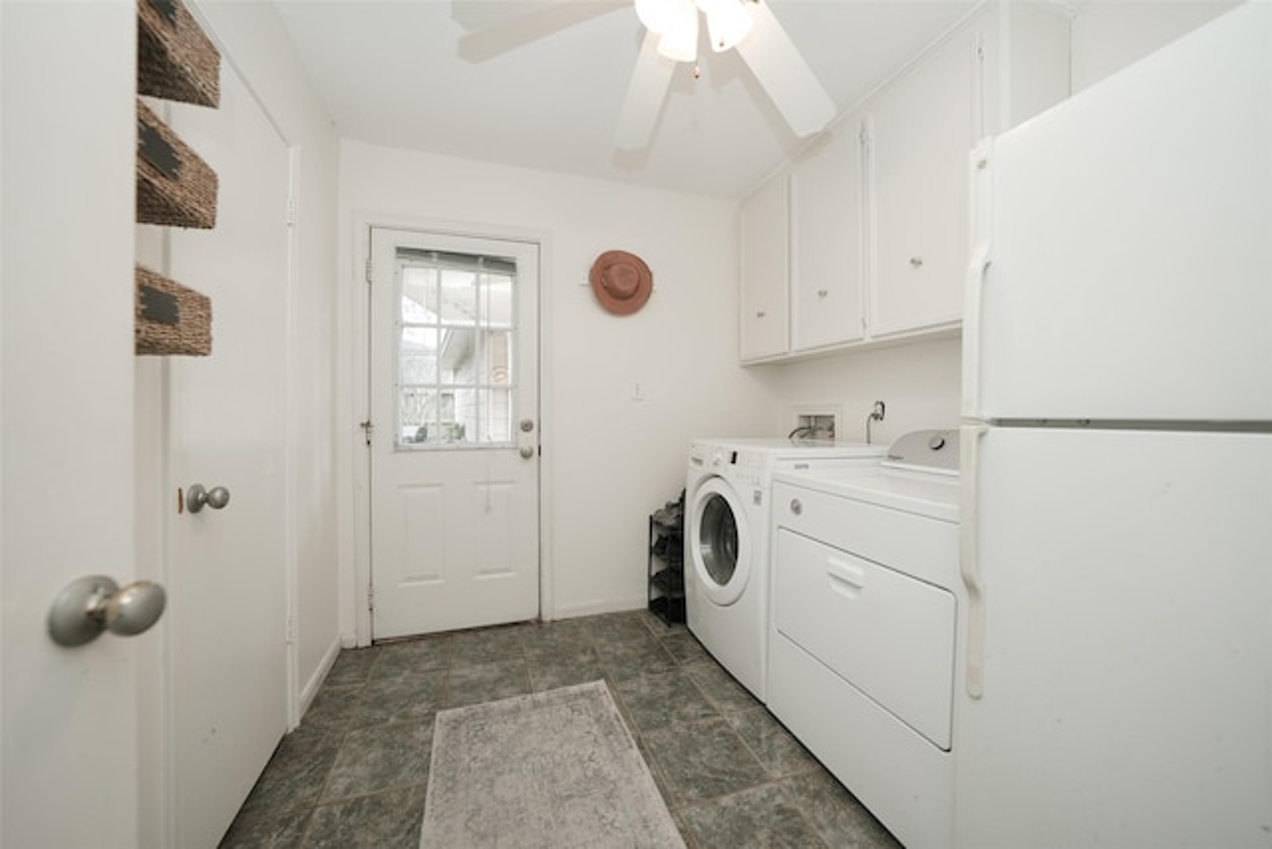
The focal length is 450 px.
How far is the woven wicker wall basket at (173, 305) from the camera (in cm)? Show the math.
Edge pixels: (142, 265), (142, 355)
True span ≈ 14.7 cm
Apparent span = 355 − 265 = 90 px
Distance = focal length × true span ÷ apparent span = 450 × 14.7 ÷ 90 = 73.5 cm
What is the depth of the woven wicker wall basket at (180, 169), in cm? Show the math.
Edge pixels: (142, 100), (142, 223)
True span ≈ 19.6 cm
Apparent span = 223 − 100 = 123 px
Distance = focal length × true span ÷ apparent span = 450 × 19.6 ÷ 123 = 71.7 cm
